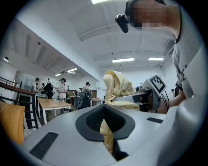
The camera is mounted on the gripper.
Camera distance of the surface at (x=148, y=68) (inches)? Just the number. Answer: 117.5
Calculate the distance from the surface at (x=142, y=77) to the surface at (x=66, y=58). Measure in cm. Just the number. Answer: 440.1
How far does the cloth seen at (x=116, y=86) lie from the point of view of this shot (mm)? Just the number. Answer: 135
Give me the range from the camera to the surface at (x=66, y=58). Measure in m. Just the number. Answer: 1.216
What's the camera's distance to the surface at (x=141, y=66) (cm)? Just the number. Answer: 306.0
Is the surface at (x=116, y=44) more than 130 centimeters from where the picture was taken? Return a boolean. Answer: true
